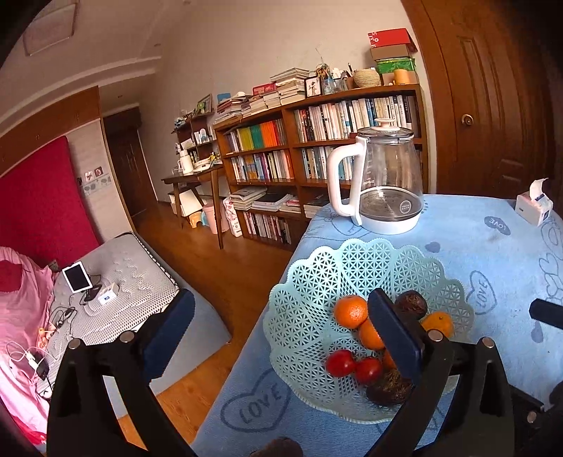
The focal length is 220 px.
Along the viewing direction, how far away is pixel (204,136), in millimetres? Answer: Looking through the camera, pixel (204,136) is about 2101 millimetres away.
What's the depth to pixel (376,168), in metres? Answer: Pixel (376,168) lies at roughly 0.336 metres from the camera.
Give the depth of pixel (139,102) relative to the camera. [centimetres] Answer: Looking through the camera, pixel (139,102) is about 341.9 centimetres away.
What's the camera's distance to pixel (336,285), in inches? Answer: The camera sees pixel (336,285) at a depth of 10.1 inches.
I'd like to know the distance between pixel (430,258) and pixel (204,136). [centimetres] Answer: Pixel (430,258) and pixel (204,136) are 238.1 centimetres apart.
